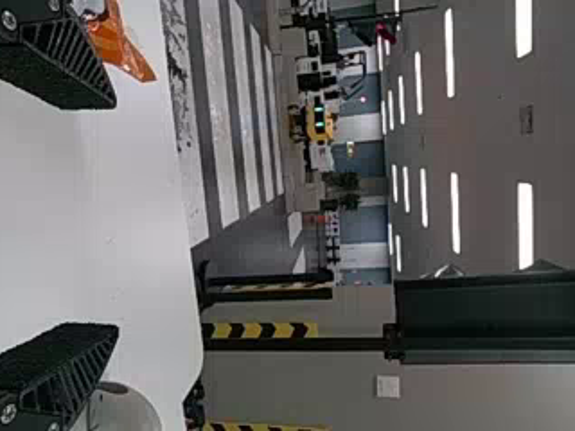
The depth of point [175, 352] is 21.8 in.
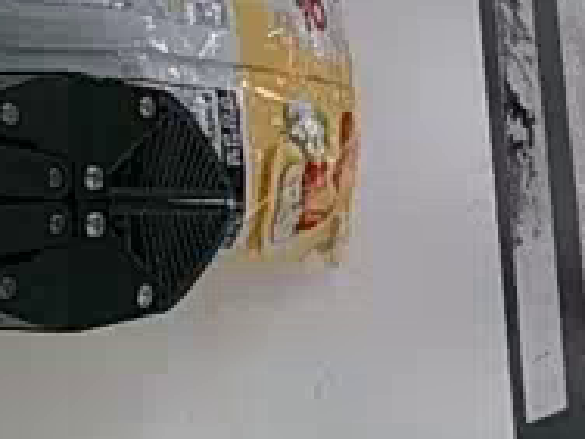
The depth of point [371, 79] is 16.7 in.
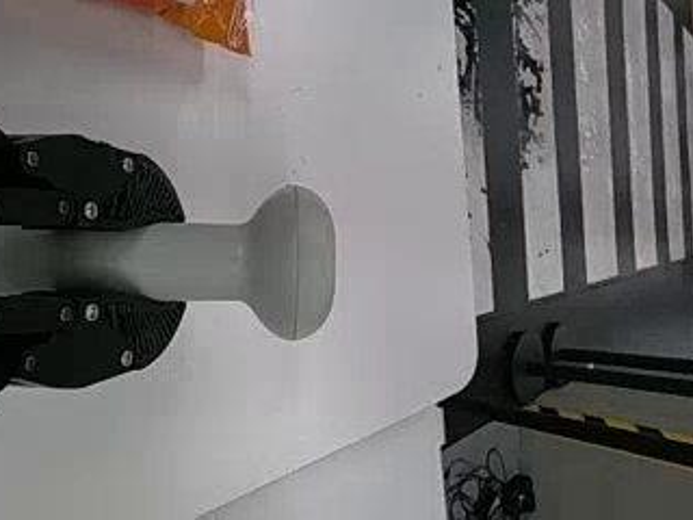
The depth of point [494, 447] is 77.2 in.
